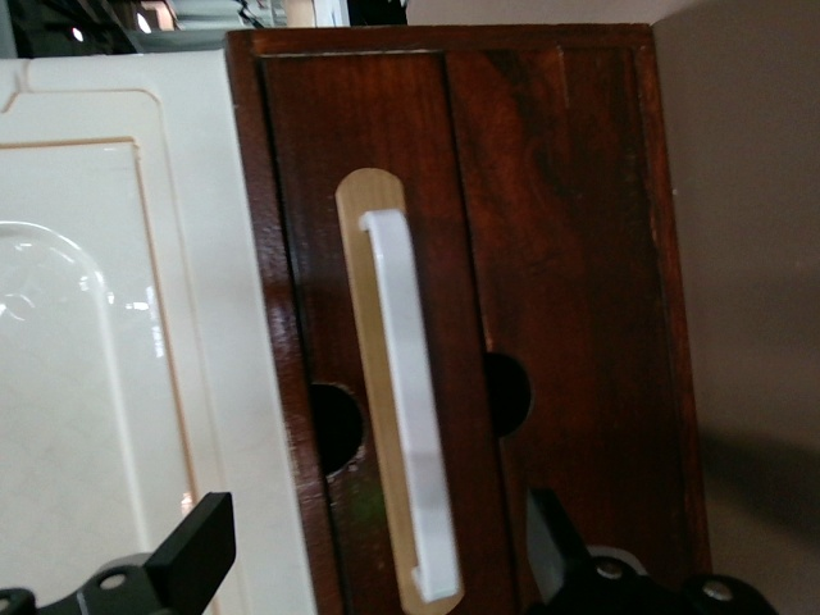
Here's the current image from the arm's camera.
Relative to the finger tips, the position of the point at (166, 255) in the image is higher.
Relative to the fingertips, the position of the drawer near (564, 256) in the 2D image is higher.
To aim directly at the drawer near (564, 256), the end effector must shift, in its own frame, up.
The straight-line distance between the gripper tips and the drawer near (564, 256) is 135 mm.
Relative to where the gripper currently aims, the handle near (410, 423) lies 11 mm right and 5 mm up.
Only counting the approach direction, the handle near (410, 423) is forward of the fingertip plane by 32 mm.
